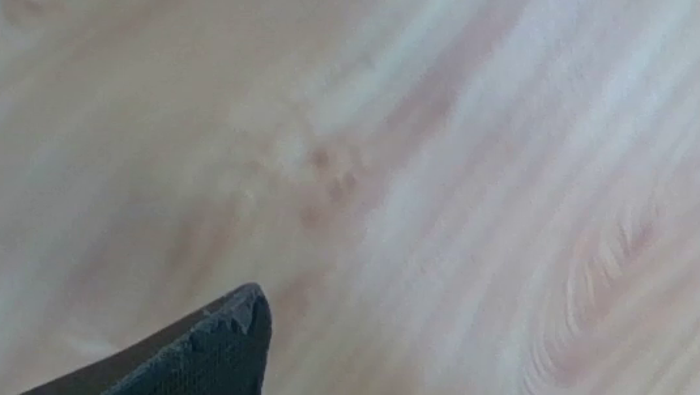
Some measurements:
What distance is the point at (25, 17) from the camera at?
Maybe 26.1 centimeters.

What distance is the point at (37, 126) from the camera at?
Maybe 26.6 centimeters.

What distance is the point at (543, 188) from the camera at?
Maybe 28.8 centimeters.

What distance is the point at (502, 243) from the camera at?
Maybe 28.9 centimeters.

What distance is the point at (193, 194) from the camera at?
Maybe 27.5 centimeters.

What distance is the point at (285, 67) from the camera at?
Maybe 27.1 centimeters.

